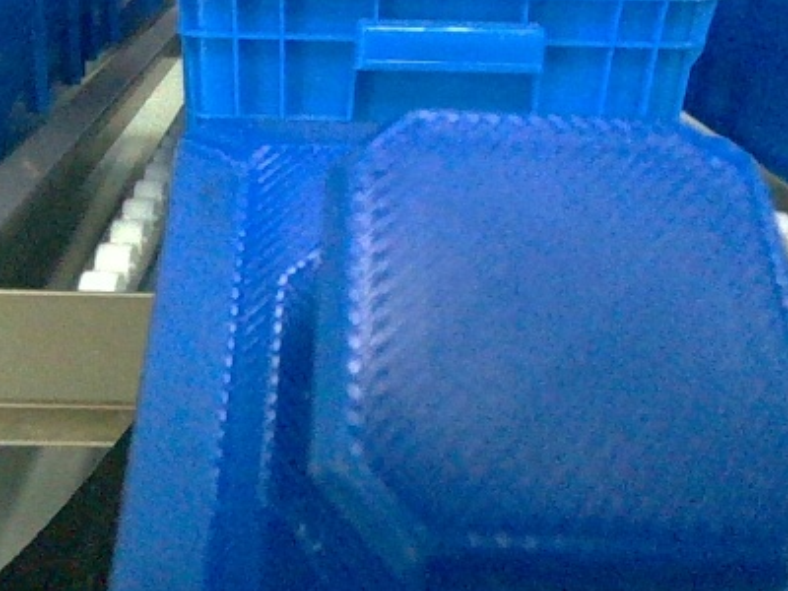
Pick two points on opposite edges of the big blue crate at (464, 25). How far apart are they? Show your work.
Physical span ≈ 31.0 cm
Edges: (179, 21), (705, 29)
Span in pixels = √((705 − 179)² + (29 − 21)²) = 526 px
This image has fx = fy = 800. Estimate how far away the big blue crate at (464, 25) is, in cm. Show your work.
Depth = focal length × physical span ÷ span in pixels = 800 × 31.0 ÷ 526 = 47.1 cm
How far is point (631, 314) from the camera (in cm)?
7.0
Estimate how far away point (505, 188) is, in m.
0.074
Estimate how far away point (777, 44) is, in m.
0.649
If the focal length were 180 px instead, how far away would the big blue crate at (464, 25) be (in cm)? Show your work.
Depth = focal length × physical span ÷ span in pixels = 180 × 31.0 ÷ 526 = 10.6 cm
